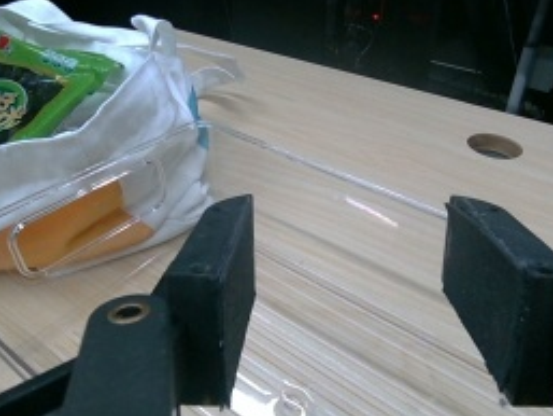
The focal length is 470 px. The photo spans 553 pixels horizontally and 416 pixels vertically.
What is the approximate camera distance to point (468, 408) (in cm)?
21.1

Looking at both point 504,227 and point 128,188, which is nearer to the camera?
point 504,227

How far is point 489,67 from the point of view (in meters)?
1.886

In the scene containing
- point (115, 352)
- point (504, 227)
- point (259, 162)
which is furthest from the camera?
point (259, 162)

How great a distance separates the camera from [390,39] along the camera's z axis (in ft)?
6.049

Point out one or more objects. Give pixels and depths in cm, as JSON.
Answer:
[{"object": "bag", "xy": [123, 106], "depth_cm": 25.0}]

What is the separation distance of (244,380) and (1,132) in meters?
0.235

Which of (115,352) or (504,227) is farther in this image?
(504,227)

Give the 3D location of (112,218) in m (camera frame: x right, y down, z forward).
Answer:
(-0.094, 0.006, 0.278)

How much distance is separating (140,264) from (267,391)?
12.0cm

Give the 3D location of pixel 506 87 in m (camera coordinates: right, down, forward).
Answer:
(0.968, -0.507, 1.887)

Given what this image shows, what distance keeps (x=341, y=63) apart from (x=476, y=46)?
0.574 meters

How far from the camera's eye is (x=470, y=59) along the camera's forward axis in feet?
6.500

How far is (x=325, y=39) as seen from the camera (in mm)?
1853

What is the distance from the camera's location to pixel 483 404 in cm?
21.3

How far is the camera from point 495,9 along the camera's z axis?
5.750 ft

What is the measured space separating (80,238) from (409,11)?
70.67 inches

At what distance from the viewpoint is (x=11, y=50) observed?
0.349 metres
